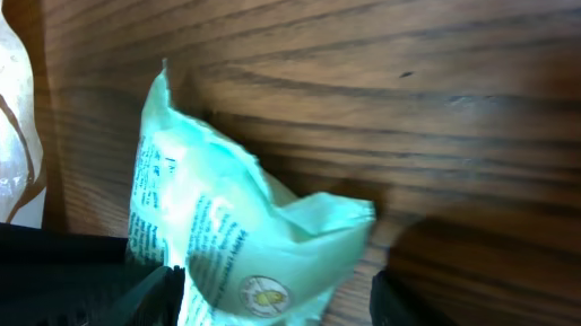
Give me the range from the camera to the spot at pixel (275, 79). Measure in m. 0.106m
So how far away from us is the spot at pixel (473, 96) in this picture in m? 0.080m
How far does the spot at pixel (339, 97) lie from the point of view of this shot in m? 0.097m
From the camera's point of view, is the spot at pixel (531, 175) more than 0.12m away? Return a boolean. false
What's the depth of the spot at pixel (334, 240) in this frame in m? 0.089m
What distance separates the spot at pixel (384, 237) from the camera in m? 0.098m
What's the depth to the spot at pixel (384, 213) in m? 0.097m
